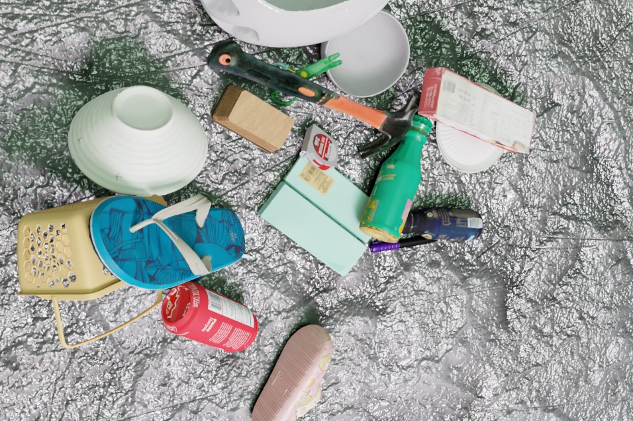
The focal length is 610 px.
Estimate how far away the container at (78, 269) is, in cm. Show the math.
Endpoints: (49, 208), (110, 334)
Physical span ≈ 17.9 cm
Apparent span = √((110 - 49)² + (334 - 208)²) = 140 px
Distance = focal length · physical span / apparent span = 610 · 17.9 / 140 = 78.0 cm
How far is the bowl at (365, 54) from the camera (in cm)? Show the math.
Endpoints: (330, 79), (408, 37)
Physical span ≈ 13.4 cm
Apparent span = √((408 - 330)² + (79 - 37)²) = 89 px
Distance = focal length · physical span / apparent span = 610 · 13.4 / 89 = 91.8 cm
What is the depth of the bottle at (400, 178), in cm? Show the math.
Endpoints: (421, 115), (376, 239)
Physical span ≈ 21.3 cm
Apparent span = √((421 - 376)² + (239 - 115)²) = 132 px
Distance = focal length · physical span / apparent span = 610 · 21.3 / 132 = 98.4 cm
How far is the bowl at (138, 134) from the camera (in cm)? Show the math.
Endpoints: (68, 141), (207, 141)
Physical span ≈ 17.9 cm
Apparent span = 207 - 68 = 139 px
Distance = focal length · physical span / apparent span = 610 · 17.9 / 139 = 78.6 cm
